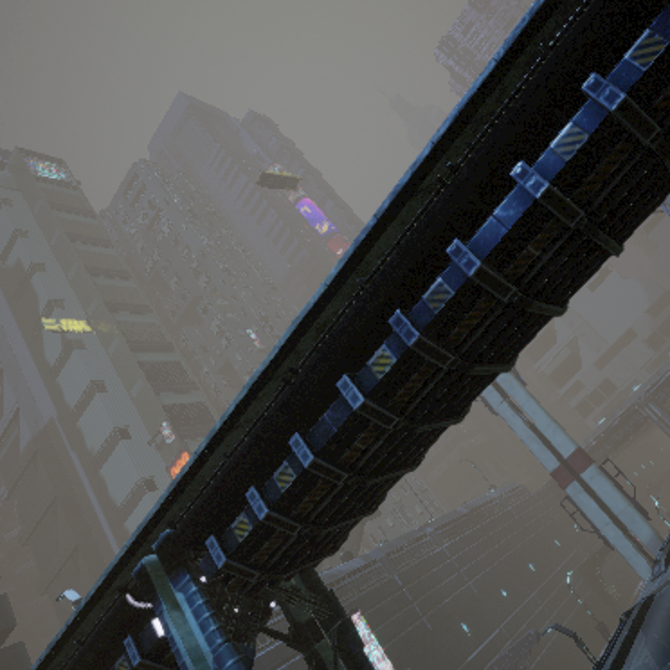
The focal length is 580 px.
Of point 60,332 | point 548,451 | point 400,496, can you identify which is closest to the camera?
point 548,451

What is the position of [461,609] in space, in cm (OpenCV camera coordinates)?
(812, 1710, 3569)

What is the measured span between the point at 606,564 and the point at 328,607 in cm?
4842

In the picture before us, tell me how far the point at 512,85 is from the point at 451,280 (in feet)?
9.04

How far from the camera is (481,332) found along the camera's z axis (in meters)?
8.19

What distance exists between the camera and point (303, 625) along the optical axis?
12.7m

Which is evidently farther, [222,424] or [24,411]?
[24,411]

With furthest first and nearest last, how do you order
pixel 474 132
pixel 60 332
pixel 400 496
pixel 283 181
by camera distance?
pixel 400 496
pixel 60 332
pixel 283 181
pixel 474 132

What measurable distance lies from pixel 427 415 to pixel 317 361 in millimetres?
1993

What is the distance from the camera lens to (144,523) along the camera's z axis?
10.8 meters

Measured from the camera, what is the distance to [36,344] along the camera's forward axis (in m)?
68.2

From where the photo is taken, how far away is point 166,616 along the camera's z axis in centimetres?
1134

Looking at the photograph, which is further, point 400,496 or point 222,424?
point 400,496

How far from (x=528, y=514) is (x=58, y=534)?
4672 cm

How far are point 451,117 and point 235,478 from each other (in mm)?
6719

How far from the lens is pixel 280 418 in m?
9.49

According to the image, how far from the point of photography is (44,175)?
79083mm

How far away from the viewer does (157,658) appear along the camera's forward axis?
38.7ft

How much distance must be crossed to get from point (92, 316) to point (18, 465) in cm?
1817

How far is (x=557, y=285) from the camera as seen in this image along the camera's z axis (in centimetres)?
836

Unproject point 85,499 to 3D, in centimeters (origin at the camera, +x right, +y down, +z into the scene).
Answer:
(-2348, 1589, 6094)

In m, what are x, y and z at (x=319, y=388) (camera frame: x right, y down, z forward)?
(-0.17, 0.82, 9.18)

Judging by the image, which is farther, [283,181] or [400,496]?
[400,496]
